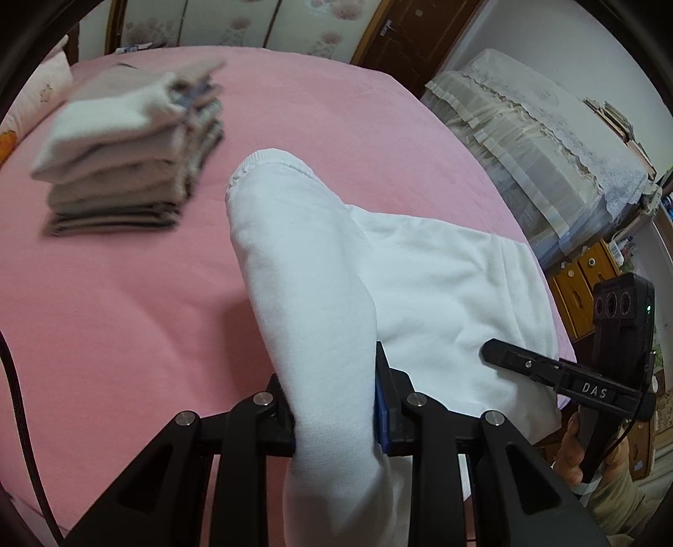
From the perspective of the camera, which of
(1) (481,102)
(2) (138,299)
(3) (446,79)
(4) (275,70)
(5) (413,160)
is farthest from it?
(3) (446,79)

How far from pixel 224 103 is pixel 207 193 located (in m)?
0.358

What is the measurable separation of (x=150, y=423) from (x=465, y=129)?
1717 mm

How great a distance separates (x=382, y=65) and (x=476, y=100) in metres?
1.445

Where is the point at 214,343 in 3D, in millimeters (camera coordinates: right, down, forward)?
(-110, 52, 216)

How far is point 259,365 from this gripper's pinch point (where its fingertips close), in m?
0.120

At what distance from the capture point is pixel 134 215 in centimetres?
22.7

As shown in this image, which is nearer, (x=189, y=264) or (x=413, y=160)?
(x=189, y=264)

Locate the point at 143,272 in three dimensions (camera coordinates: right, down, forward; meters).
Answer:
(-0.199, -0.014, 0.216)

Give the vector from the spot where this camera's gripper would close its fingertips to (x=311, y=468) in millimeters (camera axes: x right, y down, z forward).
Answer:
(-7, 27, -59)

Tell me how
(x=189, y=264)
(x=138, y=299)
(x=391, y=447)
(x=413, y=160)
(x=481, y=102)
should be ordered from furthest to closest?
(x=481, y=102)
(x=413, y=160)
(x=189, y=264)
(x=138, y=299)
(x=391, y=447)

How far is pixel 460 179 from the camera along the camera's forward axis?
0.620 metres

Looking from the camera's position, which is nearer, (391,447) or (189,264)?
(391,447)

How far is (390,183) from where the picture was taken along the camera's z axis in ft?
1.526

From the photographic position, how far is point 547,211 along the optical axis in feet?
2.677

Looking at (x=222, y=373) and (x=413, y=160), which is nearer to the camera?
(x=222, y=373)

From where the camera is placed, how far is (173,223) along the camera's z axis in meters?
0.253

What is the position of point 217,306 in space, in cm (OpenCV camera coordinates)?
(-11.2, 2.0, 23.1)

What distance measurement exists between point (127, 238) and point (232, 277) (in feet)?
0.470

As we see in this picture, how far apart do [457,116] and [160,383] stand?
182.1 centimetres

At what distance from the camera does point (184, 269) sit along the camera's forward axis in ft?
0.777

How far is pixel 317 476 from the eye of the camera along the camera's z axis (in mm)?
72

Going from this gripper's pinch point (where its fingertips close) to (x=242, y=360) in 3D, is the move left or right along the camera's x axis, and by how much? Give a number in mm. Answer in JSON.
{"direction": "left", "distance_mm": 83}

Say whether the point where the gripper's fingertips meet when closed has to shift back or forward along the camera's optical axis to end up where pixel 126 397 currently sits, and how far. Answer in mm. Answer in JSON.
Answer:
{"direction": "forward", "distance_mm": 26}

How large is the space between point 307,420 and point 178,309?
0.201 metres

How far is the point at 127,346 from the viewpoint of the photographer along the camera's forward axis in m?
0.178

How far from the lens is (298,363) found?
0.084m
